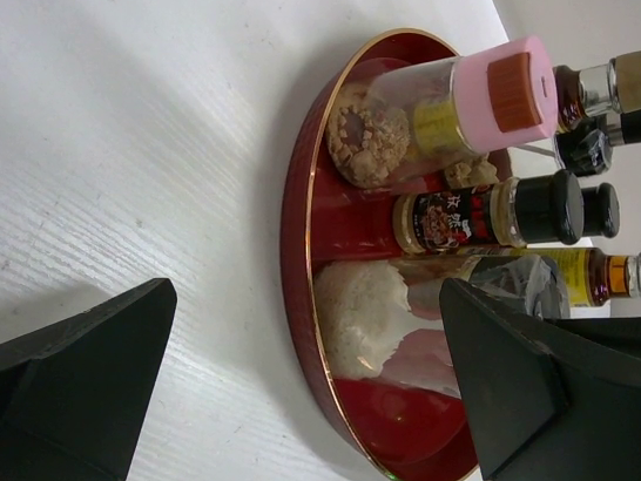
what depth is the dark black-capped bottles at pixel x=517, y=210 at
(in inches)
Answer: Somewhere near 9.6 in.
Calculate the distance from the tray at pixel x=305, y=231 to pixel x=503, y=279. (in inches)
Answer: Approximately 3.3 in.
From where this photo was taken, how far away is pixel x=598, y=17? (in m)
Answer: 0.489 m from the camera.
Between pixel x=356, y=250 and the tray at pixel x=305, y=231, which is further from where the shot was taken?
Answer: I think pixel x=356, y=250.
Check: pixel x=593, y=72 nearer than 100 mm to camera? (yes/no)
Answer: No
